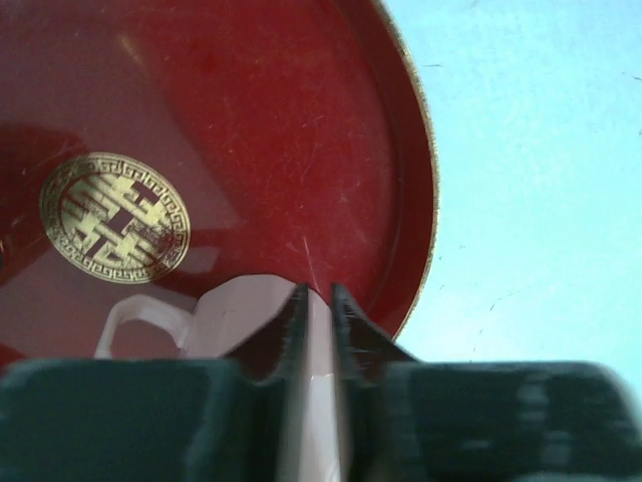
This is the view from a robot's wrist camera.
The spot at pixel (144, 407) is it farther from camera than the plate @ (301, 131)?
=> no
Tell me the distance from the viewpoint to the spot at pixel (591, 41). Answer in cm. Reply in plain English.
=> In camera coordinates, the spot at pixel (591, 41) has a depth of 16.8 centimetres.
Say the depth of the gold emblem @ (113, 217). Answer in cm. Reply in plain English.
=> The scene depth at the gold emblem @ (113, 217) is 19.0 centimetres.
